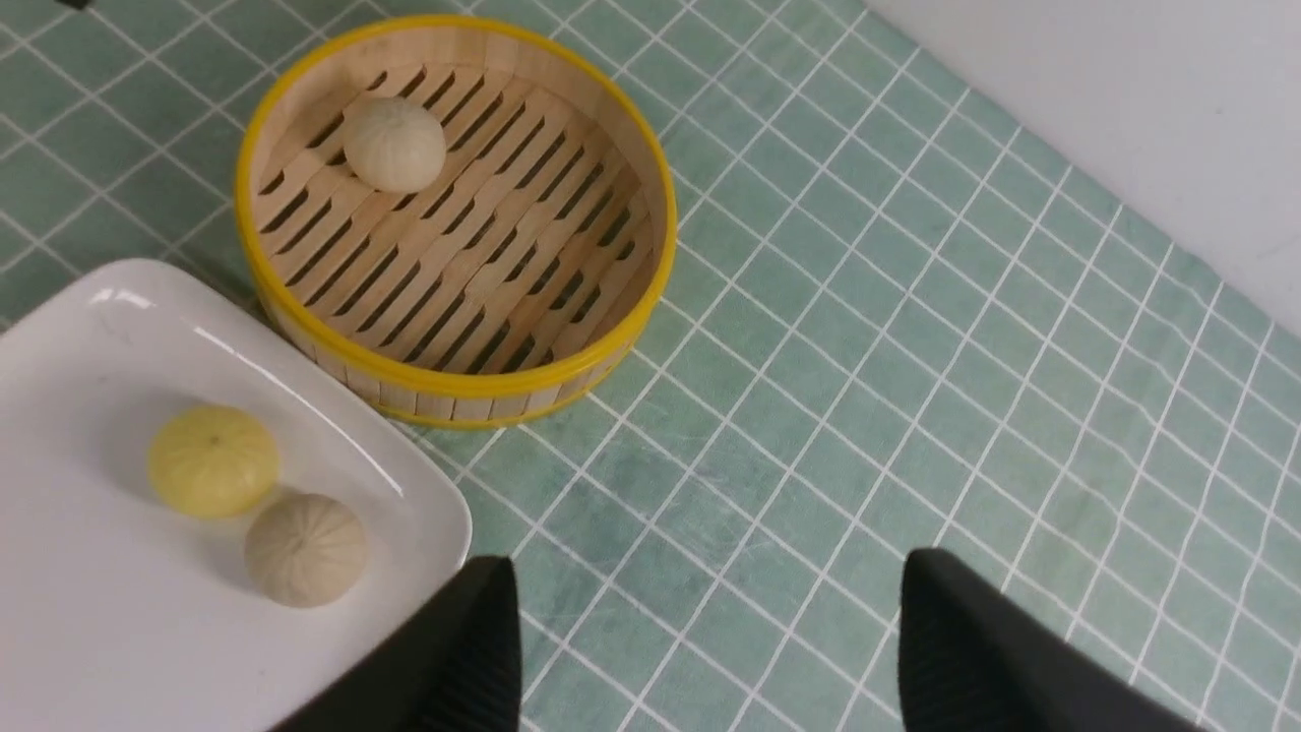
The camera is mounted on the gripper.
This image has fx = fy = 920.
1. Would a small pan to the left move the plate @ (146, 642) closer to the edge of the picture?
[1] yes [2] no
[2]
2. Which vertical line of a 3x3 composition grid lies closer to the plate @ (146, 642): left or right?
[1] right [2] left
[2]
